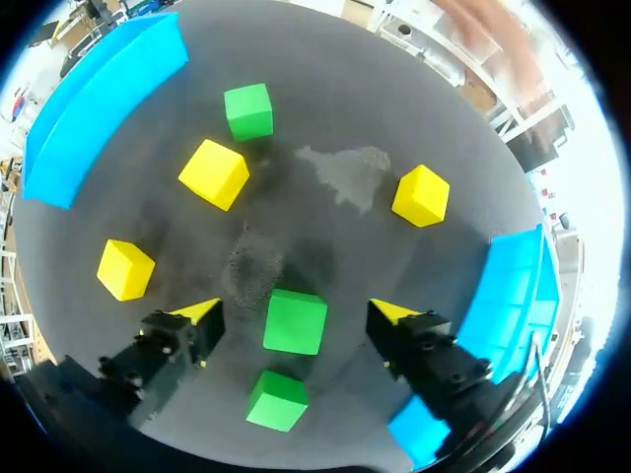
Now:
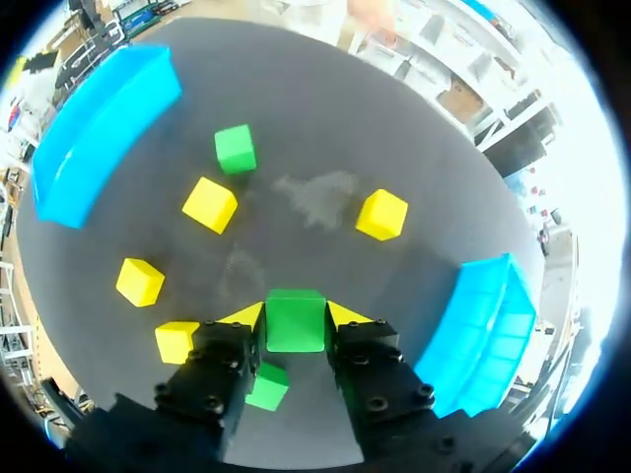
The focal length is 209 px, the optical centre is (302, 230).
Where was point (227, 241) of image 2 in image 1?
[235, 221]
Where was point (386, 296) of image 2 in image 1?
[422, 292]
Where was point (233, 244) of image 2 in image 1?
[242, 225]
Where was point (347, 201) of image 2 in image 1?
[380, 179]
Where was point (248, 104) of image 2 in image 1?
[264, 71]
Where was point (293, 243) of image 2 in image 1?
[317, 226]
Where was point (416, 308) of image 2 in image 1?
[450, 307]
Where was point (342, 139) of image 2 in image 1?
[371, 111]
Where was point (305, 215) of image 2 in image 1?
[331, 193]
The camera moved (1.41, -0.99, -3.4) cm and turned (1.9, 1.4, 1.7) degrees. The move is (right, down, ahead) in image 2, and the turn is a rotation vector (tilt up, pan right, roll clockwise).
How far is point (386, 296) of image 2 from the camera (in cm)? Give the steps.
Match in image 1: (422, 292)
Lens distortion: too large to triangulate
Depth by eye ≈ 17.2 cm
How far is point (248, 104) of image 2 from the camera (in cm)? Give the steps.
Match in image 1: (264, 71)
Lens distortion: too large to triangulate
Depth by eye ≈ 19.4 cm
